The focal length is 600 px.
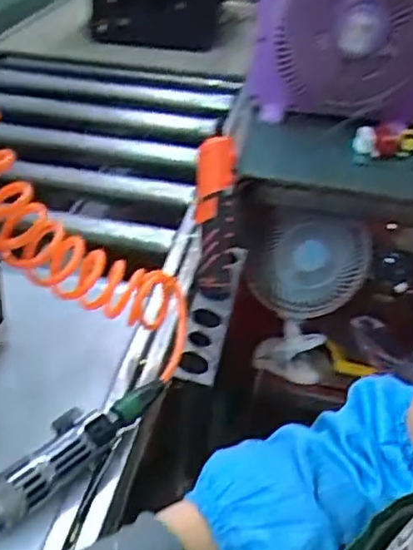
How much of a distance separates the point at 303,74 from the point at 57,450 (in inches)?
32.06

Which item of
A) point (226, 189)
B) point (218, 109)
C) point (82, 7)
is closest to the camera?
point (226, 189)

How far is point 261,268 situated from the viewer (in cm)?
110.8

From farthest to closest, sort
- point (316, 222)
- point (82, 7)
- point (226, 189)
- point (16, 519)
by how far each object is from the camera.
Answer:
point (82, 7) → point (316, 222) → point (226, 189) → point (16, 519)

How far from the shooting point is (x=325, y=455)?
1.240 ft

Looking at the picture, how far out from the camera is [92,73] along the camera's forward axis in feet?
4.563

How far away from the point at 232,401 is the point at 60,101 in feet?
2.266

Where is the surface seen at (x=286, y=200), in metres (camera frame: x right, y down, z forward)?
(0.118, -0.107, 1.007)

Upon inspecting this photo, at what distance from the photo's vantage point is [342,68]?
41.74 inches

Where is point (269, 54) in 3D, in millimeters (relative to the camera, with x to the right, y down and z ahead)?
(97, -367, 1165)

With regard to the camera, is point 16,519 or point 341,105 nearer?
point 16,519

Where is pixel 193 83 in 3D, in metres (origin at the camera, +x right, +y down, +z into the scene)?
(-0.039, -0.390, 1.382)

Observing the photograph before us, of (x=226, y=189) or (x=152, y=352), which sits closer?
(x=152, y=352)

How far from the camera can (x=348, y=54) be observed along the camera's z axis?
1059 millimetres

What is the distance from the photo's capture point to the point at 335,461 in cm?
37.4

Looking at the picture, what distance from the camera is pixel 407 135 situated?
1056 millimetres

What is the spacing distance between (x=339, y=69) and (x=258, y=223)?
0.260m

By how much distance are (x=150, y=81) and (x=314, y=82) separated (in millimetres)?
423

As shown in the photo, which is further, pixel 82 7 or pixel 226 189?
pixel 82 7

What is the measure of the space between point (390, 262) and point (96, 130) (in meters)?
0.736

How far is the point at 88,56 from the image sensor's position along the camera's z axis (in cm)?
141.2

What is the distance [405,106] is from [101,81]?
611 mm

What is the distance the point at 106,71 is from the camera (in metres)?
1.396
